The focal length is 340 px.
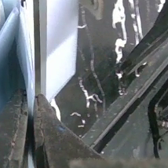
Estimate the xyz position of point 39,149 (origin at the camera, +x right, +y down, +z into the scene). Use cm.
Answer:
(-1.1, 1.6, 8.6)

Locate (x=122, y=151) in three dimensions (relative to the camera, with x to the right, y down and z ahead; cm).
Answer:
(4.0, 7.3, 38.1)

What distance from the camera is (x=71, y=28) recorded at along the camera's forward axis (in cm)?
19.3

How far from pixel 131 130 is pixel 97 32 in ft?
0.440

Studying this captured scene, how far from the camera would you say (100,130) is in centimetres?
33.6

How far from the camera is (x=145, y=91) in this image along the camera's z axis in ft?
1.341

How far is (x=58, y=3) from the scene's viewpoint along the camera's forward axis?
6.70 inches

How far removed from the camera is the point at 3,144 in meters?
0.086

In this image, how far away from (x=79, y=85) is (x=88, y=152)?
209mm

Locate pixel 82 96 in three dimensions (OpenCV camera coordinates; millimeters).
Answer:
(-2, 10, 301)

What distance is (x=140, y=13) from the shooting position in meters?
0.377

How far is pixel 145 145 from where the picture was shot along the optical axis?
0.422m

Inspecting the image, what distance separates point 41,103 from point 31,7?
48 millimetres

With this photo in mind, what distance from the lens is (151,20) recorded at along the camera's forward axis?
39.9cm

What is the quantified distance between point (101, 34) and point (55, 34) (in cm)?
14.1

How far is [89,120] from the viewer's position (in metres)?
0.315

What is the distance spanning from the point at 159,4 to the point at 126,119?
0.144m

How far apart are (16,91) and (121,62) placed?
225 millimetres
